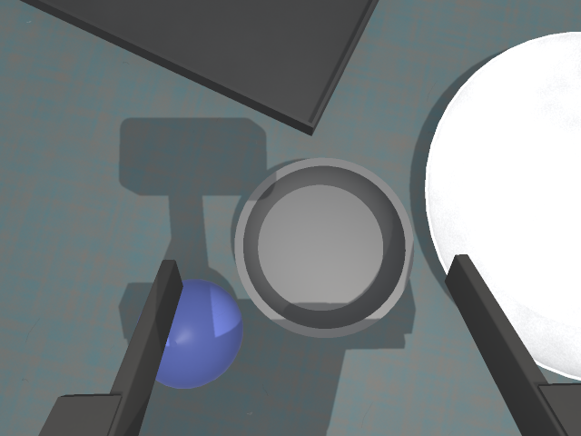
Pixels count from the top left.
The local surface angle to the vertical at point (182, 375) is 54°.
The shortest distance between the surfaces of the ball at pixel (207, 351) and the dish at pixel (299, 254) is 0.7 centimeters.
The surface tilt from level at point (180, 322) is 23°.
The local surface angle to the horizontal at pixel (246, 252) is 78°.
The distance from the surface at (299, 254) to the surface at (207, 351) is 6.0 centimeters.
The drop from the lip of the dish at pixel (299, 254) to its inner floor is 1.7 centimeters.
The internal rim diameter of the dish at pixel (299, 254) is 6.9 centimeters.
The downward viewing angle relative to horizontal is 83°.
